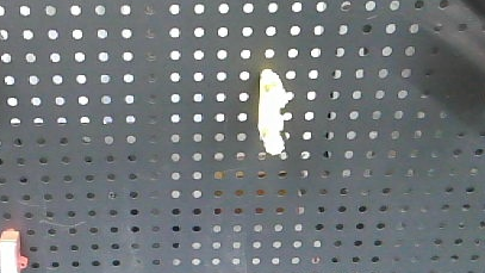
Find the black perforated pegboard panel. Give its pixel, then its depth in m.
(75, 119), 0.408 m
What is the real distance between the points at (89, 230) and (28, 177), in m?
0.065
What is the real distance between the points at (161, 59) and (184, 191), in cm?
10.5
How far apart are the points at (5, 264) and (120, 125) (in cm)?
14.1
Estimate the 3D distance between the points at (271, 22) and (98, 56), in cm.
11.5
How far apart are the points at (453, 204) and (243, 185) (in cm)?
16.4
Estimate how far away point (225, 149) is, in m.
0.424
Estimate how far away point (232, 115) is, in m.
0.412
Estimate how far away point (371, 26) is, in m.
0.387
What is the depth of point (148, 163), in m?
0.429
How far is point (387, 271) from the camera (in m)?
0.476
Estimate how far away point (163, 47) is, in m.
0.388
